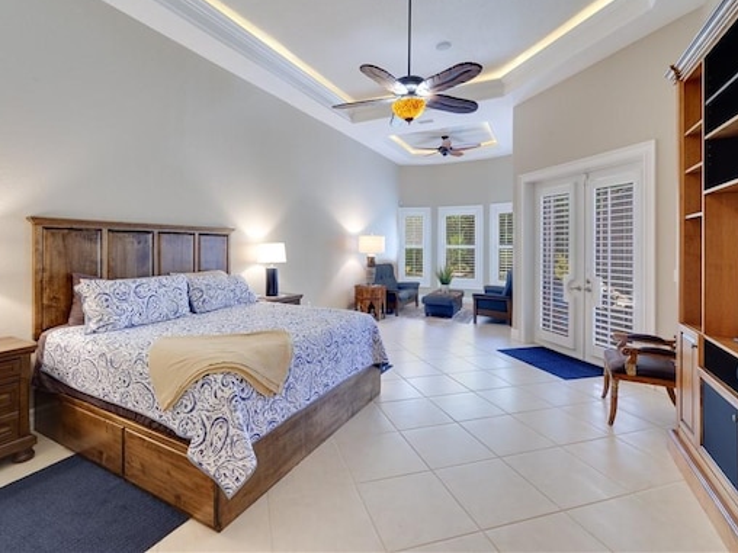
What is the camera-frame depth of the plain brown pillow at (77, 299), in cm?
287.3
